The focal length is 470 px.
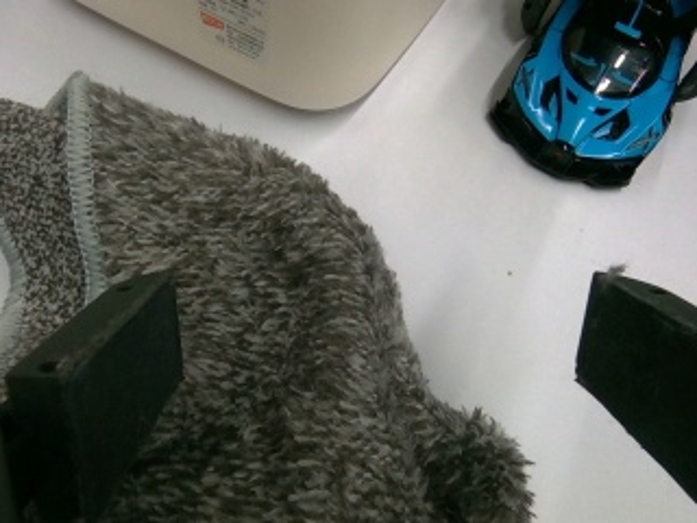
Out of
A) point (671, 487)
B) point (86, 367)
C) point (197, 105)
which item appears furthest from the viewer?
point (197, 105)

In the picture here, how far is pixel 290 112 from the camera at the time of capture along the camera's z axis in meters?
0.203

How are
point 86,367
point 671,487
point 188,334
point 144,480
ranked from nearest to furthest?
point 86,367 < point 144,480 < point 188,334 < point 671,487

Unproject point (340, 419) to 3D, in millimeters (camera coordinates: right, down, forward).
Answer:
(-2, 34, 101)

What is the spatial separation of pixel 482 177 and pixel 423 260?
0.166 ft

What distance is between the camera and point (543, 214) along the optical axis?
0.196m

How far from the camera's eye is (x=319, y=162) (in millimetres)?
192

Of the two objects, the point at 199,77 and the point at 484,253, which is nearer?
the point at 484,253

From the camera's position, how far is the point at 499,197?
0.197 meters

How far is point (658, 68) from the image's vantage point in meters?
0.209

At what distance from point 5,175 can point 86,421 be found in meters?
0.098

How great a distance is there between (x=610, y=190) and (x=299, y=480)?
18.3cm

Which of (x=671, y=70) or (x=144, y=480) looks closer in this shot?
(x=144, y=480)

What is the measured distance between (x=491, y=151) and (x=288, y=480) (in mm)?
163

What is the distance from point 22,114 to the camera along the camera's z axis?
132mm

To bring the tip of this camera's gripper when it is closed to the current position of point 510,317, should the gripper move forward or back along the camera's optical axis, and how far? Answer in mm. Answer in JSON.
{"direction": "forward", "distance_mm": 58}

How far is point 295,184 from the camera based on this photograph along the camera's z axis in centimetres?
12.7

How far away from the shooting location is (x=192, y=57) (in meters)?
0.189

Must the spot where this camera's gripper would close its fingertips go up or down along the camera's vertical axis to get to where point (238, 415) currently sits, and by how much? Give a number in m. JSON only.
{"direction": "down", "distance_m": 0.030}

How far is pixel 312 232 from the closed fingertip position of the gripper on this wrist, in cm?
2.4

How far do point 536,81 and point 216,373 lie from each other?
0.177 meters

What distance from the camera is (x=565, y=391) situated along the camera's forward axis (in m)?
0.162

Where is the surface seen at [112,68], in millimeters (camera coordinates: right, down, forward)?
(-102, -83, 200)

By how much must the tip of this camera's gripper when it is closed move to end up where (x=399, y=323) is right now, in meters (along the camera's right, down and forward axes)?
(0.007, 0.010, 0.016)

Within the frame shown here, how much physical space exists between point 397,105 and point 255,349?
140 millimetres

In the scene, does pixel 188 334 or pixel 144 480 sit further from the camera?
pixel 188 334

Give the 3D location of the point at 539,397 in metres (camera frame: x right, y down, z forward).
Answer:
(0.064, 0.046, 0.159)
